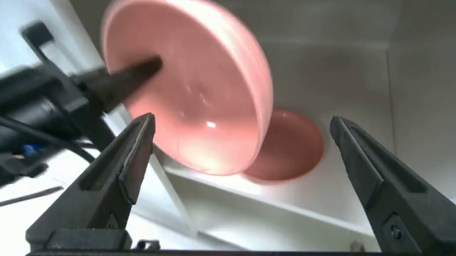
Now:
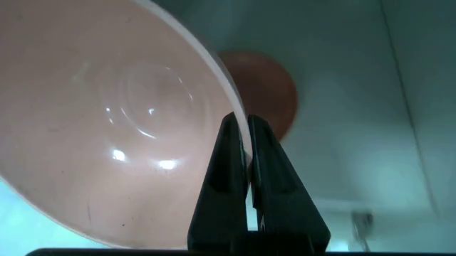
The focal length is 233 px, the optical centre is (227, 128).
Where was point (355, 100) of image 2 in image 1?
hidden
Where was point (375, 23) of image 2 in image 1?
[386, 111]
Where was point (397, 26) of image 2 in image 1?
[398, 116]
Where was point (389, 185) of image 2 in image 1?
hidden
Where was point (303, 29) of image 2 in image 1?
[333, 103]
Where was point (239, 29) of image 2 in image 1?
[287, 92]
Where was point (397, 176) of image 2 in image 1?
hidden
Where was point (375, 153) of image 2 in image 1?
hidden
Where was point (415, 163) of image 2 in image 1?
hidden
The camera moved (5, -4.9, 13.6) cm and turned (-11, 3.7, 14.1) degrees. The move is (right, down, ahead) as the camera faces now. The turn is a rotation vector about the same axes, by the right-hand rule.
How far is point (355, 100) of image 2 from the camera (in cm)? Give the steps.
Same point in image 1: hidden, so can't triangulate
Depth ≈ 28.2 cm
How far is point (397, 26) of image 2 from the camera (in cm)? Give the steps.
Same point in image 1: (398, 116)
Lens distortion: small
Corrected for the turn = (398, 116) rotated by (11, -3.7, -14.1) degrees = (370, 32)
Disparity in x = 370 − 397 = -27 px
Pixels from centre = 370 − 227 = 143 px
Depth = (focal length × move right − pixels from centre × move ahead) / disparity = (233 × 5 − 143 × 13.6) / (-27) = (1165 − 1944.8) / (-27) = -779.8 / (-27) = 28.9 cm
